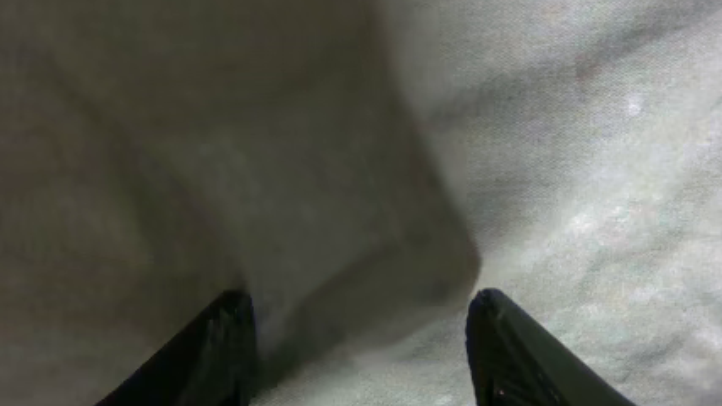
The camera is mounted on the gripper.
the fabric at [146, 4] distance from fingertips: 6 centimeters
